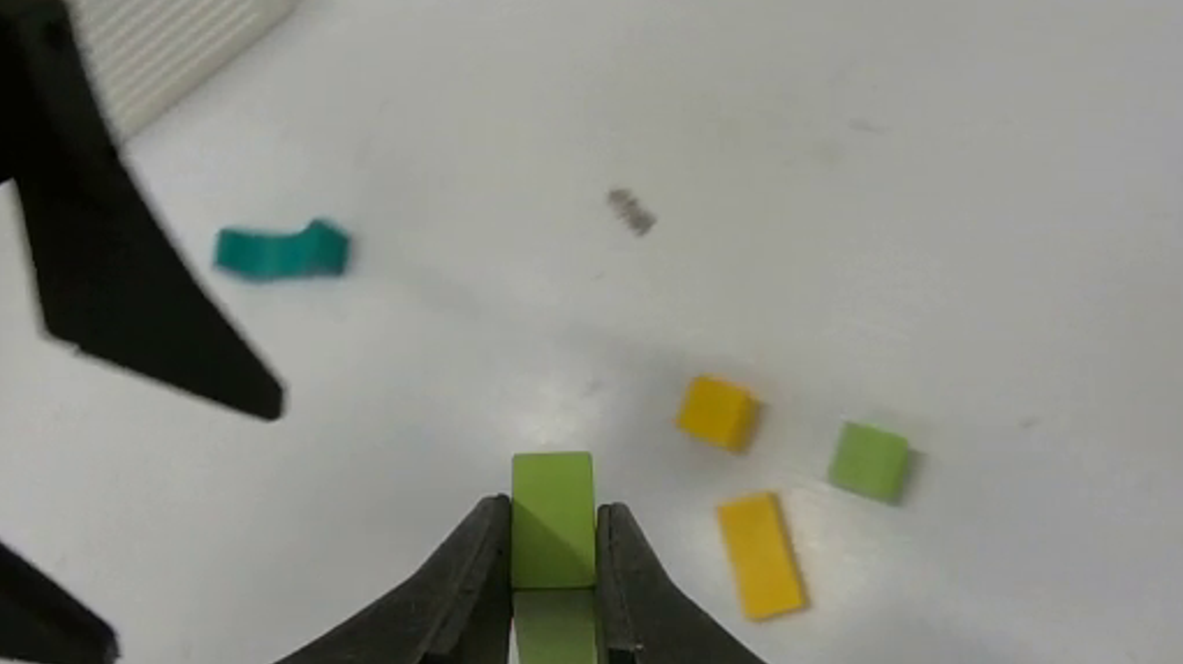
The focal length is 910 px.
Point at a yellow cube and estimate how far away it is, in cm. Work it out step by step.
Pixel: (721, 412)
Edges: (684, 400), (753, 425)
Size in the image = √((753 - 684)² + (425 - 400)²) = 73 px
Physical size ≈ 3.2 cm
Distance from the camera = focal length × physical size / size in the image = 910 × 3.2 / 73 = 39.9 cm
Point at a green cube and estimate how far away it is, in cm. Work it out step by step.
Pixel: (871, 466)
Edges: (836, 452), (905, 472)
Size in the image = √((905 - 836)² + (472 - 452)²) = 72 px
Physical size ≈ 2.7 cm
Distance from the camera = focal length × physical size / size in the image = 910 × 2.7 / 72 = 34.1 cm
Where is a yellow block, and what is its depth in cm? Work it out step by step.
Pixel: (767, 577)
Edges: (747, 499), (776, 613)
Size in the image = √((776 - 747)² + (613 - 499)²) = 118 px
Physical size ≈ 4.8 cm
Distance from the camera = focal length × physical size / size in the image = 910 × 4.8 / 118 = 37.0 cm
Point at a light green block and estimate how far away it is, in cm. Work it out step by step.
Pixel: (552, 482)
Edges: (512, 521), (593, 521)
Size in the image = 593 - 512 = 81 px
Physical size ≈ 1.2 cm
Distance from the camera = focal length × physical size / size in the image = 910 × 1.2 / 81 = 13.5 cm
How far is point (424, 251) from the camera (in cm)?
49.0
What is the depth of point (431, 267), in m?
0.486
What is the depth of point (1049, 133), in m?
0.377
